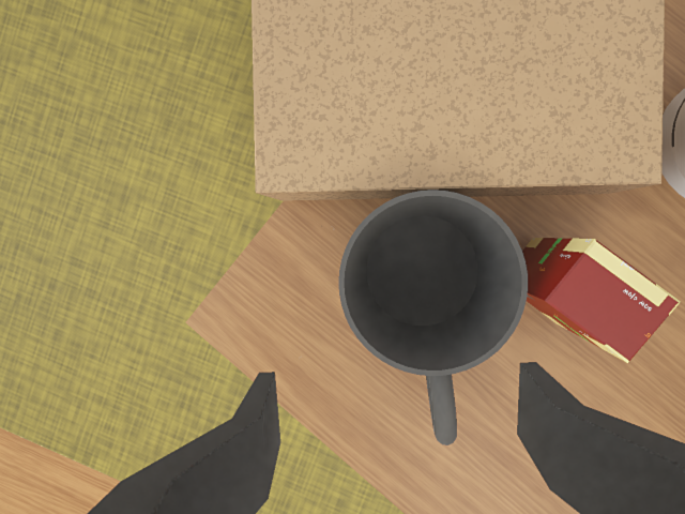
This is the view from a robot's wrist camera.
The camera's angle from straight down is 7 deg.
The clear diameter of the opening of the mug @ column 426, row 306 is 71 millimeters.
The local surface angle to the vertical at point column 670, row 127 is 1 deg.
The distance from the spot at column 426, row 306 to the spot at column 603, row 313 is 100 millimeters.
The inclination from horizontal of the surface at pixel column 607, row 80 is 0 deg.
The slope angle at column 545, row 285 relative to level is 90 deg.
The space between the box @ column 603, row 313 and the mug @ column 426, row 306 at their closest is 4 millimeters.
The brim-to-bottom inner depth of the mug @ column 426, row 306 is 69 millimeters.
